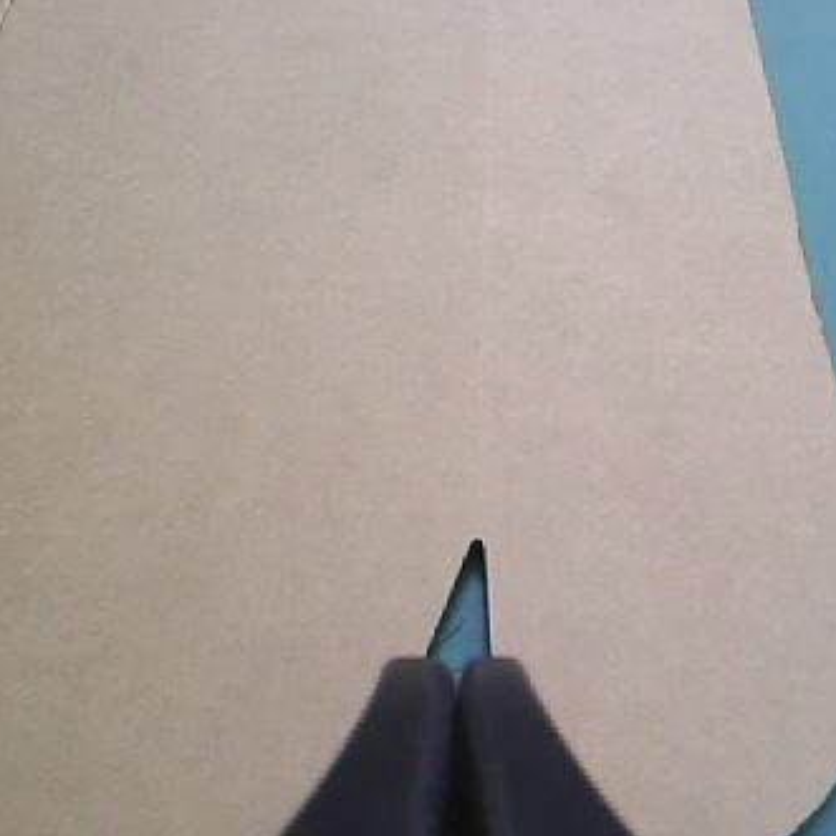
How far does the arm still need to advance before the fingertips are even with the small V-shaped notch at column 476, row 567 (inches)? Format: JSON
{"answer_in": 6.9}
